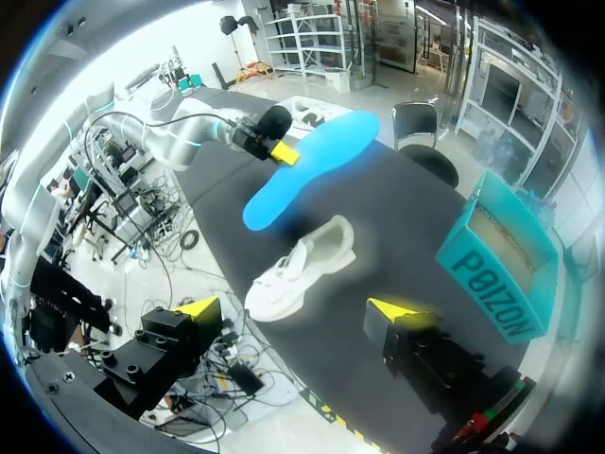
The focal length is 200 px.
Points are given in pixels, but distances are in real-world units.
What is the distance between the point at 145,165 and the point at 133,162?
229mm

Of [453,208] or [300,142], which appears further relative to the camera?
[453,208]

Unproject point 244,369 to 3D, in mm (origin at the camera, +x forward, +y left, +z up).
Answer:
(881, 286, -772)

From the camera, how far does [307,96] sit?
272.9cm

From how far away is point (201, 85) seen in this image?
6.395ft

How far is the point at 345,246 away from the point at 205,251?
135.4 centimetres

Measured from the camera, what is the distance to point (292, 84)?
3187mm

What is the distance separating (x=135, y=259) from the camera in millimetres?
1549

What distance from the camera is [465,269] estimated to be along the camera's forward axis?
32.8cm

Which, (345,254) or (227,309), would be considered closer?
(345,254)

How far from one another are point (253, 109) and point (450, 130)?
255.9cm

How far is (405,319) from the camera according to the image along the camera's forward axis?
7.1cm

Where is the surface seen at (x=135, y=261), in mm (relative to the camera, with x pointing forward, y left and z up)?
(1536, 1638, -327)

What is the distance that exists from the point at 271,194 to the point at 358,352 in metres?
0.359

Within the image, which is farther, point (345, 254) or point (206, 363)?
point (206, 363)

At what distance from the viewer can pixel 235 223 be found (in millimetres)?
575

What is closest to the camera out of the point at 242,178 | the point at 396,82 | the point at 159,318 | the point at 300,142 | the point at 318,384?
the point at 159,318

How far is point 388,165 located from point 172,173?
2.344m

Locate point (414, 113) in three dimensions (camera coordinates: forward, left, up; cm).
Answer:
(78.0, -61.8, 60.4)

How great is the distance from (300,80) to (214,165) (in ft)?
12.328

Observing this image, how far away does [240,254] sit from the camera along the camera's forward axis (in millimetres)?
517

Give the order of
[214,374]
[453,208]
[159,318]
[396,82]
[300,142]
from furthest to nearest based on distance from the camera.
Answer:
[396,82], [214,374], [453,208], [300,142], [159,318]

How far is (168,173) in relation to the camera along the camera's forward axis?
2.038 meters
